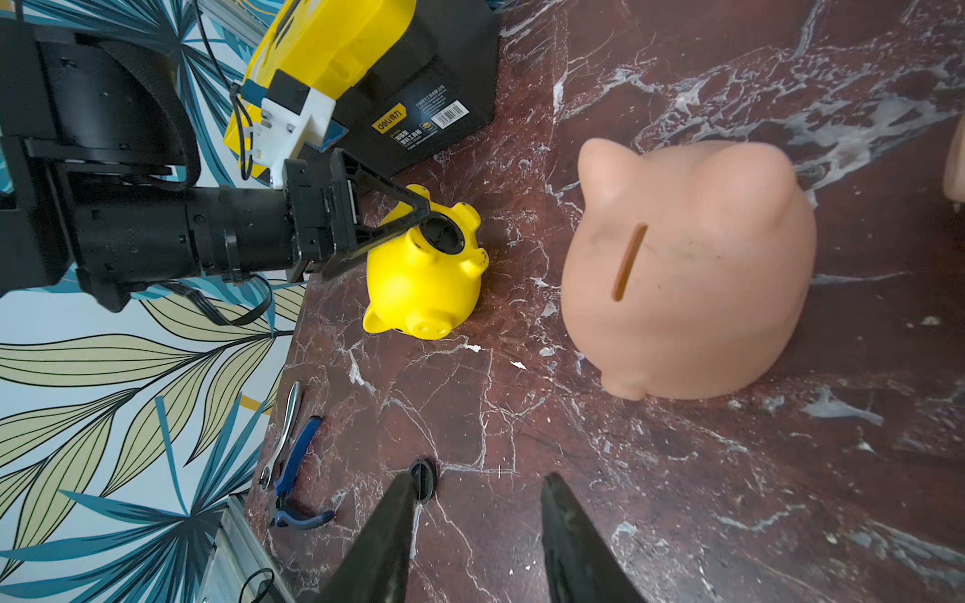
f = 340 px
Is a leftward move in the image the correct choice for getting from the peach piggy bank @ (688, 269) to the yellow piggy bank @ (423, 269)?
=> yes
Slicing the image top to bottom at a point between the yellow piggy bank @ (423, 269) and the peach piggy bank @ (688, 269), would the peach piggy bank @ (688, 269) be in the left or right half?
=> right
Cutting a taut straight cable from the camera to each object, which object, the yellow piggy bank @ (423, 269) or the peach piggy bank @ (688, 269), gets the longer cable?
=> the yellow piggy bank
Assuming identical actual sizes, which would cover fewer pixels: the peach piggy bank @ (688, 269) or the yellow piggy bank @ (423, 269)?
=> the yellow piggy bank
